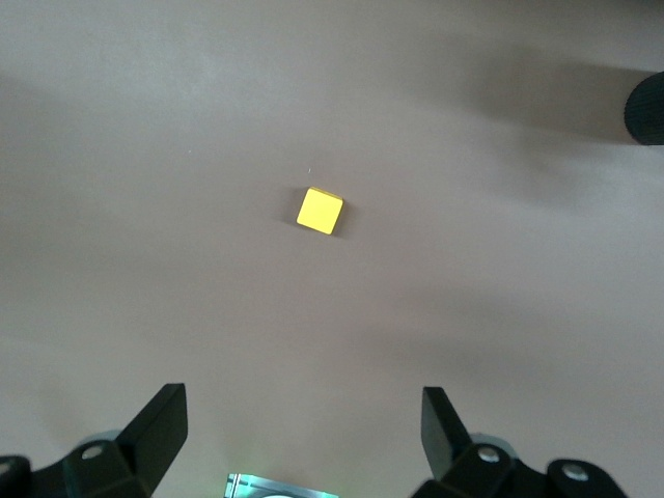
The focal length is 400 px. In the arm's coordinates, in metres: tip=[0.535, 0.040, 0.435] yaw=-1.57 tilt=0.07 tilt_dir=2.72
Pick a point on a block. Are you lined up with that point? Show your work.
Block: at (322, 206)
Where the gripper would land: (333, 236)
Error right in the image ≈ -0.013 m
Error up in the image ≈ 0.048 m
Image right, in the arm's axes = (cos(yaw), sin(yaw)) = (cos(-1.57), sin(-1.57)) = (0.001, -1.000)
Image up, in the arm's axes = (-sin(yaw), cos(yaw)) = (1.000, 0.001)
Move = error right × image right + error up × image up = -0.013 × (0.001, -1.000) + 0.048 × (1.000, 0.001) = (0.048, 0.013) m
Target = tip + move = (0.535, 0.040) + (0.048, 0.013) = (0.583, 0.053) m
Distance to move = √(0.048² + 0.013²) = 0.050 m
Lined up (within 0.02 m)? 0.050 ≥ 0.02, so no
